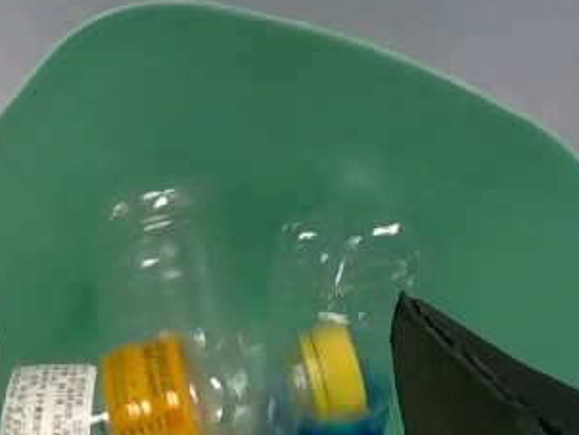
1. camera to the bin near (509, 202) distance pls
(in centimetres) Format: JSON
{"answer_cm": 29.0}
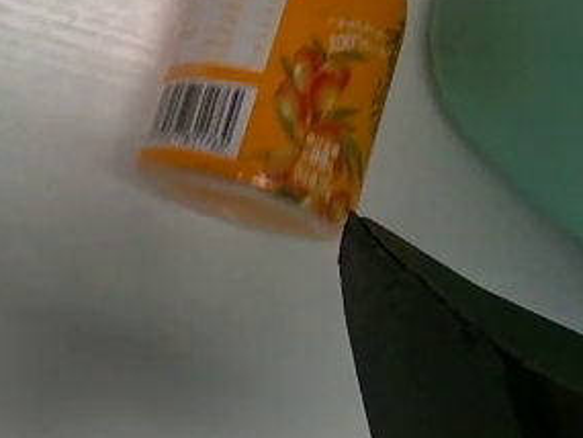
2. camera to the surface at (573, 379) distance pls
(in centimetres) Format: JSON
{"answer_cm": 8.3}
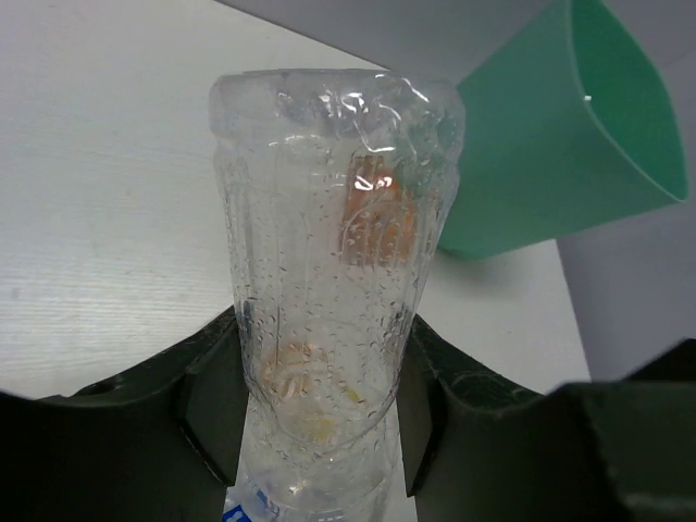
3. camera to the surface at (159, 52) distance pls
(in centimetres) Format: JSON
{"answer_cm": 43.4}
